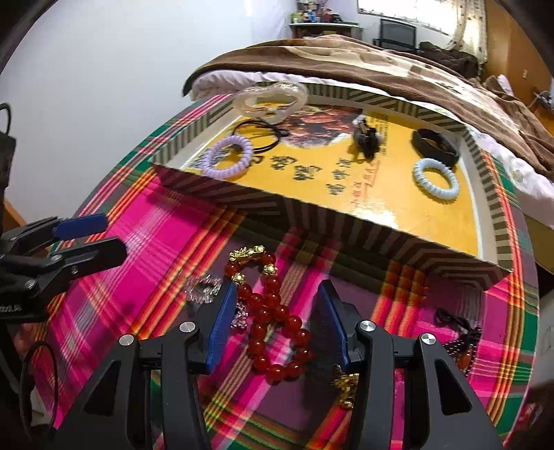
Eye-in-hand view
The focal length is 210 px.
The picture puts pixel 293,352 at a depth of 10.7 centimetres.
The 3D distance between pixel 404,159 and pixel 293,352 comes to 20.4 centimetres.
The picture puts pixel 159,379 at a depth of 10.0 centimetres.
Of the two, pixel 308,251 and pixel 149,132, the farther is pixel 149,132.
